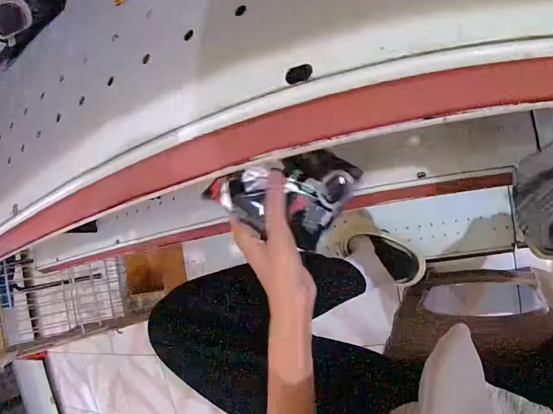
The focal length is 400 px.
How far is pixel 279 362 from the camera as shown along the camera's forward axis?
1.147ft

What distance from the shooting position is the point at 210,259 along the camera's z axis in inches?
39.57

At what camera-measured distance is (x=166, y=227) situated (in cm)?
54.4

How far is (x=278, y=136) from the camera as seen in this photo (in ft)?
0.49

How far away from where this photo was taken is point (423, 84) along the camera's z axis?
11.7 centimetres

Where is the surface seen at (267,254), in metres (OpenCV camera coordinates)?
(-0.008, 0.042, 0.353)

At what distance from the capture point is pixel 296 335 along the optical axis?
347 millimetres

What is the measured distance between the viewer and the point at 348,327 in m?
0.98

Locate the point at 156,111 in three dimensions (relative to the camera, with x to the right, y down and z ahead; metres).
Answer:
(-0.050, -0.039, 0.152)

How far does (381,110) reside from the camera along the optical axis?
0.428 feet

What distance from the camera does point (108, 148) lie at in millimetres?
165
